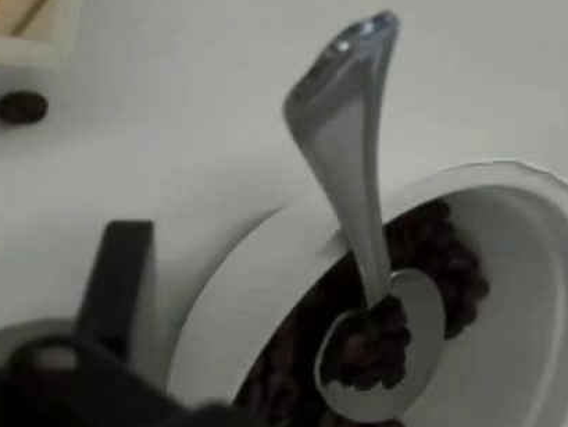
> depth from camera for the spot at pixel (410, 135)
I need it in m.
Maybe 0.314 meters.
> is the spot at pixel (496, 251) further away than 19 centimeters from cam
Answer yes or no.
Yes
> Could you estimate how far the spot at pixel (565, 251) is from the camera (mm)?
Close to 308 millimeters.
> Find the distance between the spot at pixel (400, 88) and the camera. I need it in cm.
The depth is 30.3 centimeters.
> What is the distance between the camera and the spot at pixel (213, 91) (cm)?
It's about 26.2 centimeters away.
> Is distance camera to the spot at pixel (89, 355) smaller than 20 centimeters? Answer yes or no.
Yes
